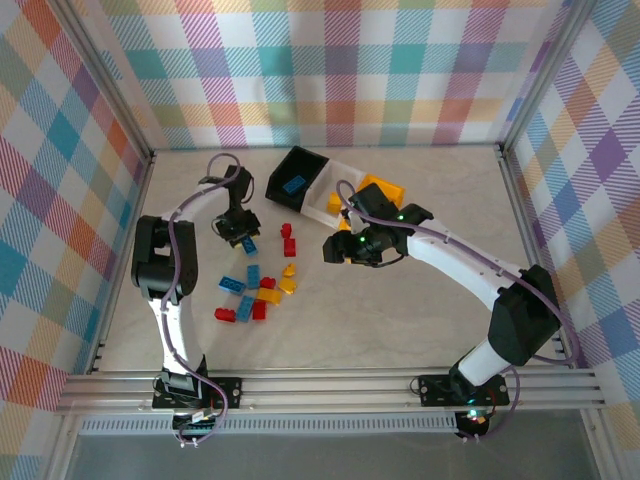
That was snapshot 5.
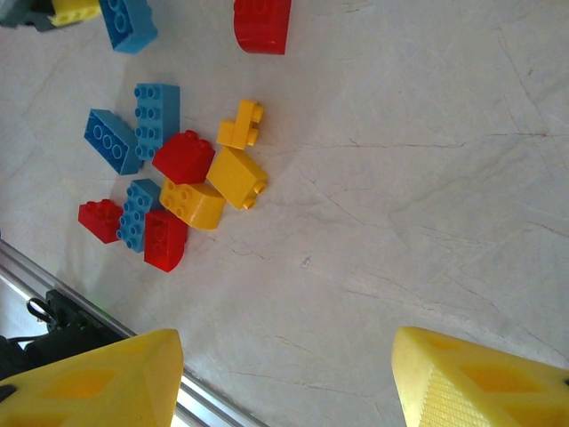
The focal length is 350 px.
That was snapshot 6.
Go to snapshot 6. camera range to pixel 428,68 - 193 mm
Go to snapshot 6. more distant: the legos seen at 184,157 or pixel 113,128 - pixel 113,128
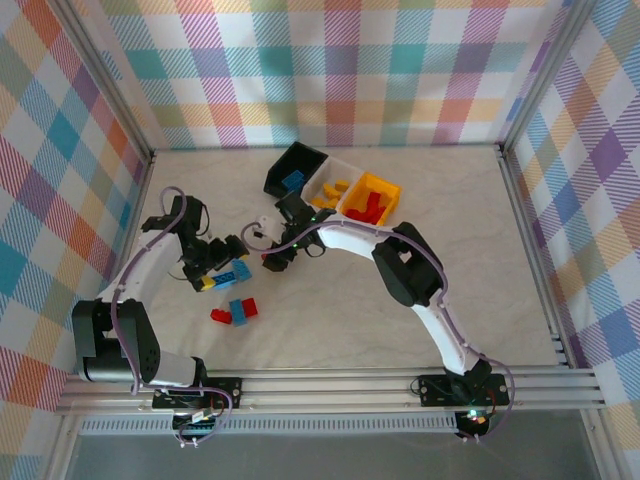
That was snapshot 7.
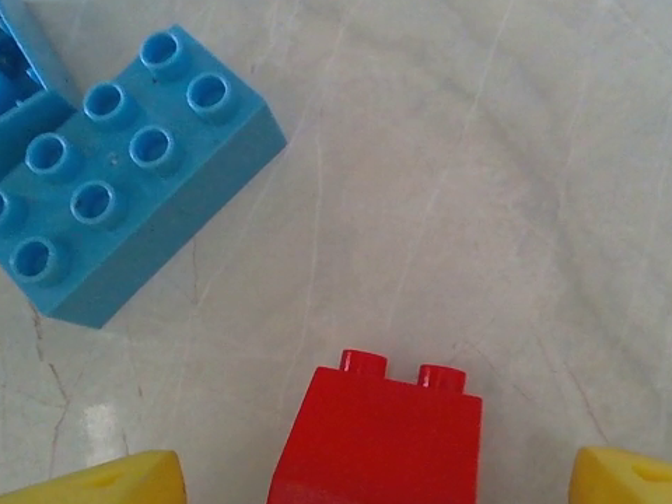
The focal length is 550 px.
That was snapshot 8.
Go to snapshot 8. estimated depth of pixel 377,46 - 140 mm
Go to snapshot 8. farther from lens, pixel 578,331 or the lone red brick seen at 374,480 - pixel 578,331
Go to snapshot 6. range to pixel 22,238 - 503 mm
